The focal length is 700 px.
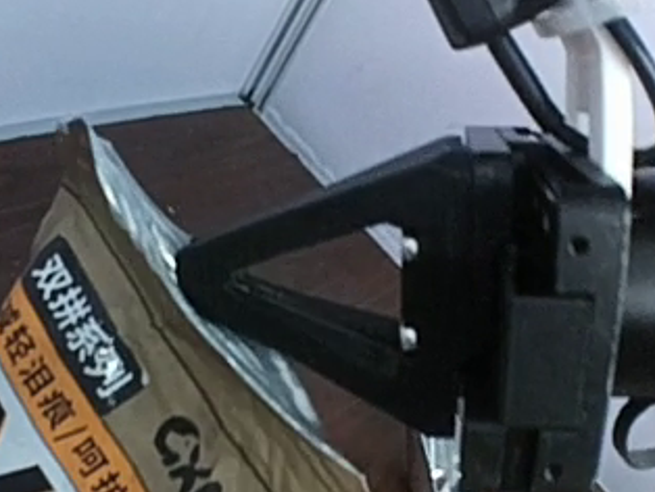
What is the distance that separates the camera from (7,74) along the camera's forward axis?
59.5cm

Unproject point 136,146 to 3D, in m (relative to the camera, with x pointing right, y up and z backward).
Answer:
(-0.196, 0.103, -0.701)

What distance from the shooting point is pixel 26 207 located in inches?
22.22

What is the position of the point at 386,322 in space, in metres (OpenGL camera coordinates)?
(0.016, -0.020, -0.183)

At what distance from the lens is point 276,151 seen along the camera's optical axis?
2.696ft

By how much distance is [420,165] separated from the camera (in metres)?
0.147

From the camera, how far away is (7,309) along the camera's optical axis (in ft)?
0.677

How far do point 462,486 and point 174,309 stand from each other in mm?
90

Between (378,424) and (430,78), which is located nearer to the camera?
(378,424)

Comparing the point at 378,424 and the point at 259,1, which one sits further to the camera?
the point at 259,1

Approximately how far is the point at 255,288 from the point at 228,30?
66.9 cm

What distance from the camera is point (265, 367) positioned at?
0.182m

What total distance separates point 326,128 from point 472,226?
737mm

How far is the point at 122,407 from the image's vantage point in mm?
187

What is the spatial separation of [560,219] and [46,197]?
550 millimetres

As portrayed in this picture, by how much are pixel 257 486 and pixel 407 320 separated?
58 mm

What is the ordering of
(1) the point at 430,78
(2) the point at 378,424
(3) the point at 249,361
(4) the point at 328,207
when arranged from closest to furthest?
(4) the point at 328,207, (3) the point at 249,361, (2) the point at 378,424, (1) the point at 430,78

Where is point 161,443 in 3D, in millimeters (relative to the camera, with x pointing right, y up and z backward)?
(-44, -53, -181)

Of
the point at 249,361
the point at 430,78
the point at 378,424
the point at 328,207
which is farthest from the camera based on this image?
the point at 430,78

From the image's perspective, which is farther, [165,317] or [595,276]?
[165,317]

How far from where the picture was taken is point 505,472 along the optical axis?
0.135m

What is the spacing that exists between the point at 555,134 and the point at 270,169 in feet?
2.139

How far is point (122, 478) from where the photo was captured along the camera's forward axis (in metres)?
0.181
